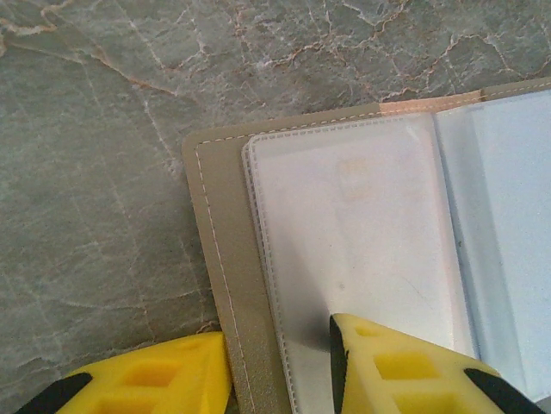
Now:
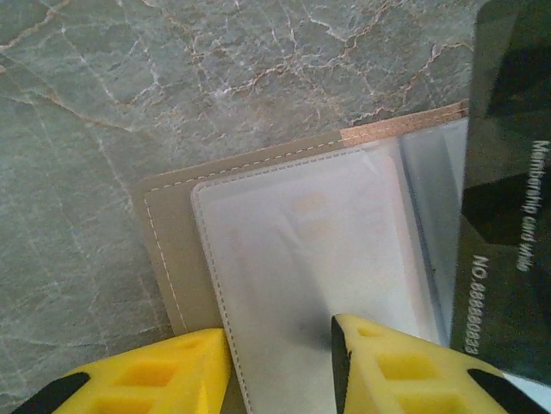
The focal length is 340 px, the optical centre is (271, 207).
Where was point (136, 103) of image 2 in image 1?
[182, 69]
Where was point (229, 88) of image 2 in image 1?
[270, 61]
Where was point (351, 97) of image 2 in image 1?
[380, 76]
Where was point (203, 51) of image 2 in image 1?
[246, 25]
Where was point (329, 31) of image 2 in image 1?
[360, 15]
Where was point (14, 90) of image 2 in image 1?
[63, 49]
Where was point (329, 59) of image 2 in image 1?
[360, 40]
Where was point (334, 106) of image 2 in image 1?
[365, 84]
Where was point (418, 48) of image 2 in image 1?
[438, 37]
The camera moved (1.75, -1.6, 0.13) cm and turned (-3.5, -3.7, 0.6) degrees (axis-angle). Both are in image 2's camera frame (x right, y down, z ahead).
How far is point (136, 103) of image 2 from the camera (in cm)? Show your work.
Match in image 1: (182, 69)
Lens distortion: small
Corrected for the turn = (182, 69) rotated by (3.5, 3.7, -0.6) degrees = (201, 47)
Disparity in x = 201 - 136 = 65 px
Pixels from centre = 201 - 271 = -70 px
Depth = (focal length * move right - pixels from centre * move ahead) / disparity = (340 * 1.75 - (-70) * 0.13) / 65 = (595 - (-9.1)) / 65 = 604.1 / 65 = 9.3 cm
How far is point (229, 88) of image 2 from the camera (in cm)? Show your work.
Match in image 1: (270, 61)
Lens distortion: small
Corrected for the turn = (270, 61) rotated by (3.5, 3.7, -0.6) degrees = (291, 35)
Disparity in x = 291 - 229 = 62 px
Pixels from centre = 291 - 271 = 20 px
Depth = (focal length * move right - pixels from centre * move ahead) / disparity = (340 * 1.75 - 20 * 0.13) / 62 = (595 - 2.6) / 62 = 592.4 / 62 = 9.6 cm
